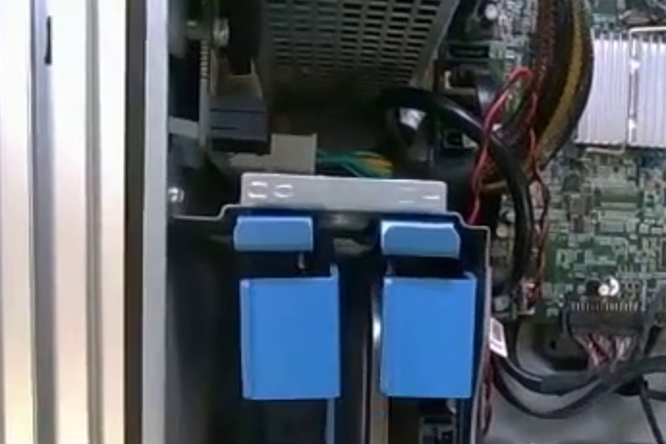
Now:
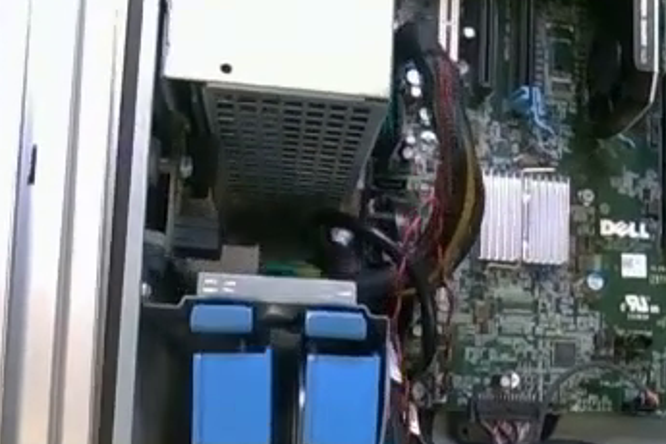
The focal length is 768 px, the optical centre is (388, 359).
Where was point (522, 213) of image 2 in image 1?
[628, 84]
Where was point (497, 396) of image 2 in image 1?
[593, 307]
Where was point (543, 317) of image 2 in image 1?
[649, 212]
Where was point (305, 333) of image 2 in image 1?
[381, 248]
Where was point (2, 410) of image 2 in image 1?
[36, 328]
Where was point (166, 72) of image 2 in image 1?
out of view
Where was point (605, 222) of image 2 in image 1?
out of view
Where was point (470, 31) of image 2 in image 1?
out of view
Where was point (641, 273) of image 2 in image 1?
out of view
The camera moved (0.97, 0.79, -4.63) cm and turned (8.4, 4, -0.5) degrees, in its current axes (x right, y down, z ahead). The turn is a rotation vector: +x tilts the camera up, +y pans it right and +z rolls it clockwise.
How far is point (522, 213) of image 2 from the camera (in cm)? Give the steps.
In image 1: (628, 84)
Lens distortion: small
Without the rotation = (628, 84) rotated by (-8.4, -4, 0.5) degrees = (564, 211)
Disparity in x = 564 - 522 = 42 px
Pixels from centre = 564 - 388 = 176 px
Depth = (focal length · move right - pixels from centre · move ahead) / disparity = (768 · 0.97 - 176 · (-4.63)) / 42 = (744.96 - (-814.88)) / 42 = 1559.84 / 42 = 37.1 cm
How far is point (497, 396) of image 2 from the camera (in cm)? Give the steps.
In image 1: (593, 307)
Lens distortion: small
Without the rotation = (593, 307) rotated by (-8.4, -4, 0.5) degrees = (537, 421)
Disparity in x = 537 - 497 = 40 px
Pixels from centre = 537 - 388 = 149 px
Depth = (focal length · move right - pixels from centre · move ahead) / disparity = (768 · 0.97 - 149 · (-4.63)) / 40 = (744.96 - (-689.87)) / 40 = 1434.83 / 40 = 35.9 cm
